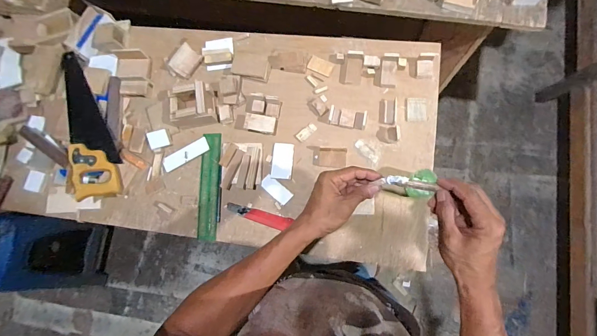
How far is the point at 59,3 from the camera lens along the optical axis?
0.828 m

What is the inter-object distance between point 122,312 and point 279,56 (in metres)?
1.421

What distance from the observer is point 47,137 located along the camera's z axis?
2.359 ft

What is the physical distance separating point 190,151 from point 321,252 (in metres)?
0.395

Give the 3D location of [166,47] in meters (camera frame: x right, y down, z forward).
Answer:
(-0.350, -0.317, 0.798)

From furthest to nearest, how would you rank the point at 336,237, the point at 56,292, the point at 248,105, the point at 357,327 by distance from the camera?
1. the point at 56,292
2. the point at 248,105
3. the point at 336,237
4. the point at 357,327

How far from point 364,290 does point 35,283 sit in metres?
1.614

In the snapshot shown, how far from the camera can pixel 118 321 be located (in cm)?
143.4

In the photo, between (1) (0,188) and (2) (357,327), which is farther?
(1) (0,188)

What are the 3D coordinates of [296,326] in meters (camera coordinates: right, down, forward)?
(-0.003, 0.186, 0.355)

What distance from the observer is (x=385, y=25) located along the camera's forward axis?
0.931m

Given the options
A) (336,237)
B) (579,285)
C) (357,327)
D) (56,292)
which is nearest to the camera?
(357,327)

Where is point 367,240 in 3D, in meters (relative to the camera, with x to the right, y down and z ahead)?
(0.154, 0.161, 0.673)

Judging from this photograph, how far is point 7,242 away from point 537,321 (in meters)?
2.132

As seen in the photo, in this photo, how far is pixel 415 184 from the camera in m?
0.422

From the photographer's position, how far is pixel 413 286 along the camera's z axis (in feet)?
4.596

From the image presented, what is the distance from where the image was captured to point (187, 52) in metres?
0.759

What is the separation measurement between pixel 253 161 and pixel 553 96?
1.698m

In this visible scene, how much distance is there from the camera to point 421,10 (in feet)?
2.438

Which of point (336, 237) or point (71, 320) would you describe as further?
point (71, 320)

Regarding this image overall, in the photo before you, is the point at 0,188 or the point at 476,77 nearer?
the point at 0,188

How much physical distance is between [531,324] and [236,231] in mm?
1467

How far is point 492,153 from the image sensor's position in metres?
1.488
